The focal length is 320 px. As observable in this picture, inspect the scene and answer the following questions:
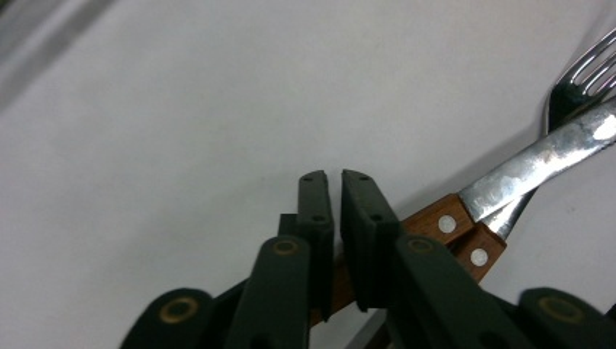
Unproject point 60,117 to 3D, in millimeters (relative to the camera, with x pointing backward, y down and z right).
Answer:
(-116, -21, -92)

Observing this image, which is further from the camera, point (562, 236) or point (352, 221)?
point (562, 236)

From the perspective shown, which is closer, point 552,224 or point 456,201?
point 456,201

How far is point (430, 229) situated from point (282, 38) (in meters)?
0.085

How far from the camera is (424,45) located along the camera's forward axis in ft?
0.392

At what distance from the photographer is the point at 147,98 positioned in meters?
0.117

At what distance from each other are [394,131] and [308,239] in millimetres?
64

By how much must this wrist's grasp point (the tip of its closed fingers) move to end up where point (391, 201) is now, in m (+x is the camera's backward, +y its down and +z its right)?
(-0.003, 0.002, 0.021)

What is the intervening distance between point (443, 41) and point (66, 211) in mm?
154

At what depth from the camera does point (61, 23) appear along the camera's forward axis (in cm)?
11.7

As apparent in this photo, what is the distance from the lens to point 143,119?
0.116m

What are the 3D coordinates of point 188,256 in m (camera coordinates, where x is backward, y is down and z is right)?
(-0.114, 0.030, -0.044)

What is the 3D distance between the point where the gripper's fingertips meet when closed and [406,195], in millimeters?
27

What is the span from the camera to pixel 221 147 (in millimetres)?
116

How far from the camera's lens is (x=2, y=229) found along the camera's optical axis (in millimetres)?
113

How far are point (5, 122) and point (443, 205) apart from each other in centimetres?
15.6

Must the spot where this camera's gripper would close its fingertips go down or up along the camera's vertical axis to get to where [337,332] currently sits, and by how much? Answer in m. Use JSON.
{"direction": "down", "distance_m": 0.050}

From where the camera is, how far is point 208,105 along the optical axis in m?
0.117

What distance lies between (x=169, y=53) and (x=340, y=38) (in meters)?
0.065

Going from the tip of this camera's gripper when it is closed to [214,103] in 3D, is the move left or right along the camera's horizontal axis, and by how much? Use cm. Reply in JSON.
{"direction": "left", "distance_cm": 4.4}

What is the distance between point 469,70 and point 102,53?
0.139m

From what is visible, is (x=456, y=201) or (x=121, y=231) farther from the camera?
(x=121, y=231)

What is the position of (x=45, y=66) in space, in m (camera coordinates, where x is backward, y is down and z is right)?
(-0.116, -0.040, -0.097)

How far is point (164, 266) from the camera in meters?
0.114

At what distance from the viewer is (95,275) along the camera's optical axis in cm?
11.3
